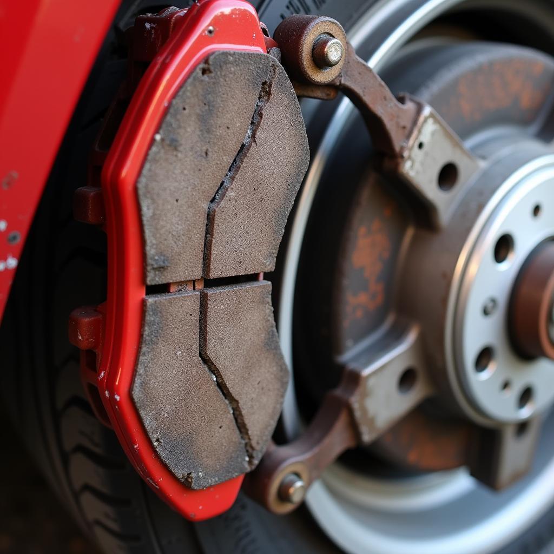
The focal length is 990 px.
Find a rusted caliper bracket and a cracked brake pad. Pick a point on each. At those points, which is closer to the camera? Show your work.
Rusted caliper bracket: at (438, 195), depth ≈ 45.9 cm
Cracked brake pad: at (209, 237), depth ≈ 35.6 cm
Depths: 35.6 < 45.9
Closer: cracked brake pad
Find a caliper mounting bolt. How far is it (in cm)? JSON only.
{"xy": [327, 51], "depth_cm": 37.2}
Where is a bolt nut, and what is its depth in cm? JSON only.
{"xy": [292, 488], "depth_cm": 42.8}
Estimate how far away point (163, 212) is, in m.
0.342
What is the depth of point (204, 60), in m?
0.341
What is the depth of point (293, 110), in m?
0.371
